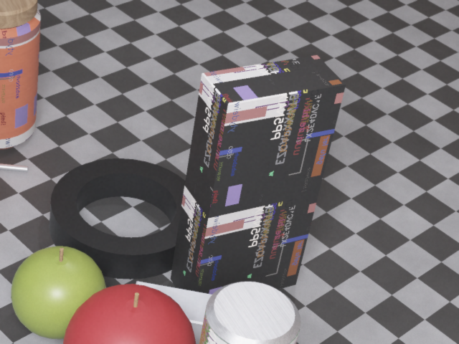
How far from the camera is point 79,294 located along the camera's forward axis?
0.707 m

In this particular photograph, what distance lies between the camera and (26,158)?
890mm

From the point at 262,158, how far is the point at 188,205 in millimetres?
68

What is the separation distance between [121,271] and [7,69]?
0.186 metres

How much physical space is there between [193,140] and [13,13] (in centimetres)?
19.5

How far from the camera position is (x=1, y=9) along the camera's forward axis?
32.14 inches

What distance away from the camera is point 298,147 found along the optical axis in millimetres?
722

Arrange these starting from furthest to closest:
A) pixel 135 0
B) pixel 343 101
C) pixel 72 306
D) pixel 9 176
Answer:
pixel 135 0, pixel 343 101, pixel 9 176, pixel 72 306

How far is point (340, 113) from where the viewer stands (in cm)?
101.0

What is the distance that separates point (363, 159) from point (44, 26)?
33.9cm

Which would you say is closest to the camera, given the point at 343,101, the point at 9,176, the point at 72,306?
the point at 72,306

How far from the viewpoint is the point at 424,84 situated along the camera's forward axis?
1.073 meters

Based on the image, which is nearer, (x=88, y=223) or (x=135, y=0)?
(x=88, y=223)

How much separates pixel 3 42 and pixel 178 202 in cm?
18.0

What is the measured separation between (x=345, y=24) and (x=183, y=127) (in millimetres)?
278

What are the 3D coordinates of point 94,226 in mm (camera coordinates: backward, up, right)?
(-836, -42, -104)

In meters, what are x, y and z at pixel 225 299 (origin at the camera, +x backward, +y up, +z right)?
(-0.600, -0.070, -0.002)

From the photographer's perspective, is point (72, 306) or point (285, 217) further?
point (285, 217)

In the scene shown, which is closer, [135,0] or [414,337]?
[414,337]

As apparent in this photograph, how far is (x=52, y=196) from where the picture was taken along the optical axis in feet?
2.686

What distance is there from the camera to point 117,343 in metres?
0.649

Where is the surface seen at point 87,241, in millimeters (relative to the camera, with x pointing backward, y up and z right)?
(-785, -50, -103)

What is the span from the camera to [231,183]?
28.05 inches
